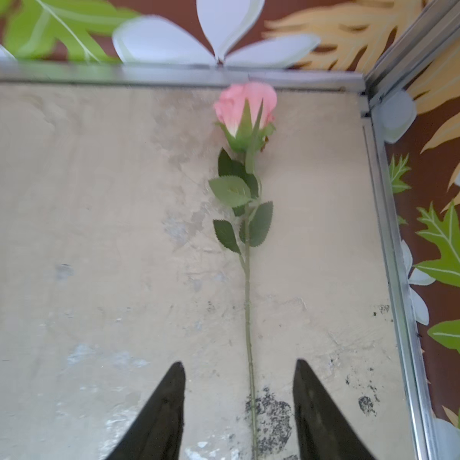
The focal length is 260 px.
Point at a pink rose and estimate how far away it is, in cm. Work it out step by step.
Pixel: (253, 93)
Edge pixels: (221, 127), (276, 98)
Apparent span = √((276 − 221)² + (127 − 98)²) = 62 px
Physical span ≈ 6.0 cm
Distance from the camera = focal length × physical span / apparent span = 260 × 6.0 / 62 = 25.2 cm
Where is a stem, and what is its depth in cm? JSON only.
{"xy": [245, 265], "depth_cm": 26.9}
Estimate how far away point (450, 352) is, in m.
0.30
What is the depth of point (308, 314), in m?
0.27
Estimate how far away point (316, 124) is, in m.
0.31
